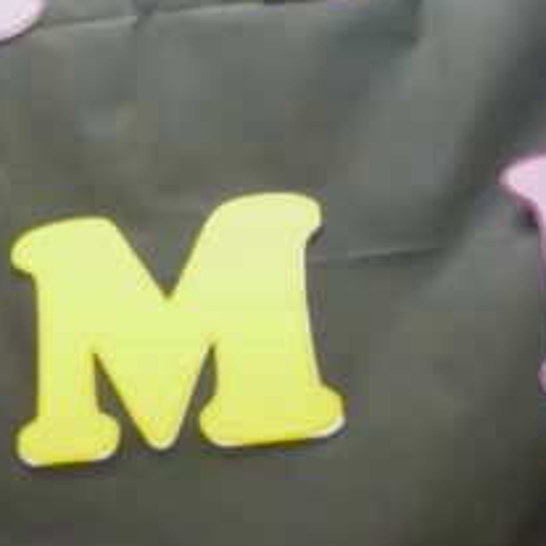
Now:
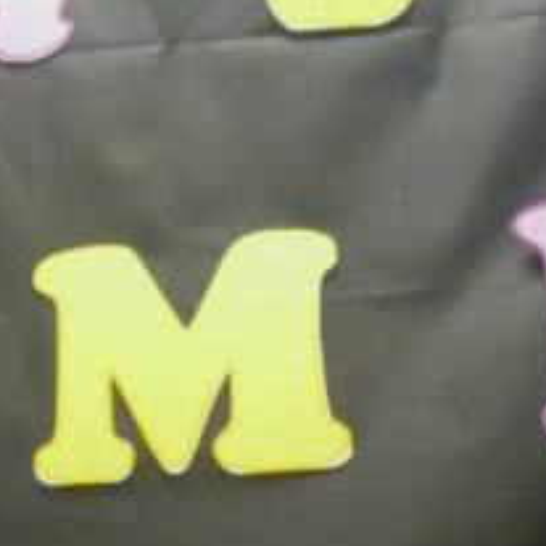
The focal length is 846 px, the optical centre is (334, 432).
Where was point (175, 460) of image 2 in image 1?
[161, 434]
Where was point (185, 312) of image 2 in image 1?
[167, 283]
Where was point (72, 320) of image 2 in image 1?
[52, 296]
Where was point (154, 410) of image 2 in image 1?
[138, 383]
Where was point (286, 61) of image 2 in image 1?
[262, 26]
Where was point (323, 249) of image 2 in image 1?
[306, 212]
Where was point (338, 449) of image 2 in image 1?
[329, 417]
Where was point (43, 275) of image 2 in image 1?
[22, 252]
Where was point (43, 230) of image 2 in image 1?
[21, 207]
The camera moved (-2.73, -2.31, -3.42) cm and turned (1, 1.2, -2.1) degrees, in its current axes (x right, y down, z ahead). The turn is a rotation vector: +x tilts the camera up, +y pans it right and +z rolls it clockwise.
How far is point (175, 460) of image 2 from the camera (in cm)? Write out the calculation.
In image 1: (161, 434)
Lens distortion: small
Corrected for the turn = (161, 434) rotated by (-1, -1.2, 2.1) degrees = (142, 442)
Shift in x = 142 − 175 = -33 px
Pixels from centre = 142 − 334 = -192 px
Depth = (focal length × move right − pixels from centre × move ahead) / shift = (846 × (-2.73) − (-192) × (-3.42)) / (-33) = (-2309.58 − 656.64) / (-33) = -2966.22 / (-33) = 89.9 cm
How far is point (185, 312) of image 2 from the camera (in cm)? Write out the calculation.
In image 1: (167, 283)
Lens distortion: too large to triangulate
Depth ≈ 90.4 cm
